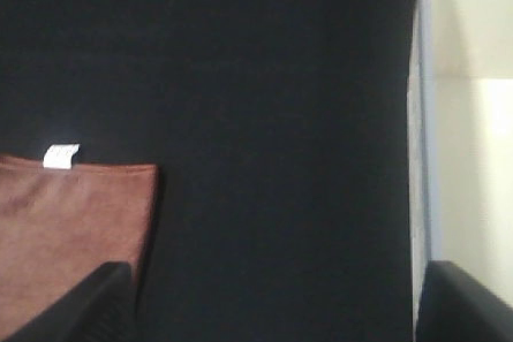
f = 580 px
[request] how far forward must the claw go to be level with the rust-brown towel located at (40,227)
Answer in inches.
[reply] 14.3 inches
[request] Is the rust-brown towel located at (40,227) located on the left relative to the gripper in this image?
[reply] yep
